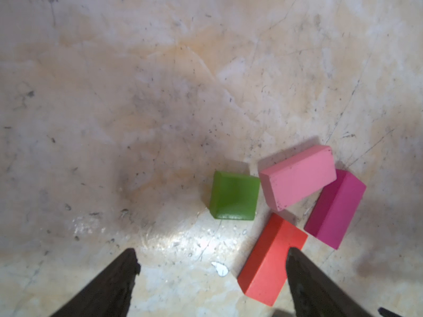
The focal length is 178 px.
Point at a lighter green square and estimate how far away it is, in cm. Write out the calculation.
Position in the image: (234, 195)
Endpoints: (211, 193), (257, 201)
Apparent size = √((257 - 211)² + (201 - 193)²) = 47 px
True size ≈ 3.3 cm
Distance from the camera = focal length × true size / apparent size = 178 × 3.3 / 47 = 12.5 cm
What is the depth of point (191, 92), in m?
0.122
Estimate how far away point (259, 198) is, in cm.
14.5
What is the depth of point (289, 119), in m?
0.146
